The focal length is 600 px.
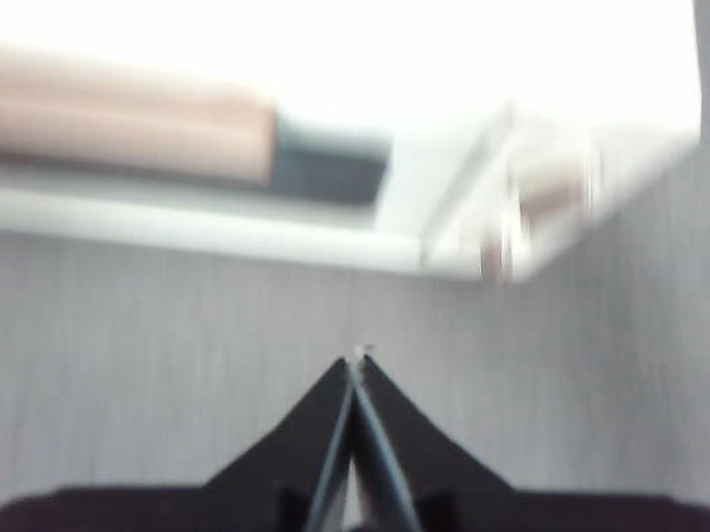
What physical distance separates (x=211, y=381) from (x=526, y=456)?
196mm

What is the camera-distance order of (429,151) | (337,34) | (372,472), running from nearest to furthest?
1. (372,472)
2. (337,34)
3. (429,151)

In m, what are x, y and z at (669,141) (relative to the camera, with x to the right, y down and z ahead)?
(0.112, -0.045, 0.215)

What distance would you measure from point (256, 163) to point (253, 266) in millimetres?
183

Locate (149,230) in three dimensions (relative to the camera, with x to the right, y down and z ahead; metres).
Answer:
(-0.127, -0.022, 0.373)

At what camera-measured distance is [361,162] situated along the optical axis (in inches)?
10.10

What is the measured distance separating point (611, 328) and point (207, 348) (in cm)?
26.1

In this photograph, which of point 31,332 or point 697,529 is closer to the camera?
point 697,529

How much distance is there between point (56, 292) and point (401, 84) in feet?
0.873

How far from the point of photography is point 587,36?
0.208 meters

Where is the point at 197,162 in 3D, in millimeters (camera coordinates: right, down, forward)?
(-54, -36, 207)

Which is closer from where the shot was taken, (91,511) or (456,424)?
(91,511)

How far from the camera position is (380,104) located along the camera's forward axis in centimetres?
21.1

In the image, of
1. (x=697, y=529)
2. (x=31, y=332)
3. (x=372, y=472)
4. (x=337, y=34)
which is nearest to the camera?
(x=697, y=529)

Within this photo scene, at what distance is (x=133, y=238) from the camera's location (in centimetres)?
37.9

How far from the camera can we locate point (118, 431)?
347mm

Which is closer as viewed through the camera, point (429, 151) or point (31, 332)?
point (429, 151)

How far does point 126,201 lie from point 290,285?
11.0 centimetres

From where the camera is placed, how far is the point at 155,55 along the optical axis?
19.2cm

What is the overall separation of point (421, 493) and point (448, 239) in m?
0.265

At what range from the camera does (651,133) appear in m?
0.212

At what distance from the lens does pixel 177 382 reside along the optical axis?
358 millimetres

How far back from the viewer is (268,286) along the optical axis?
0.381 m
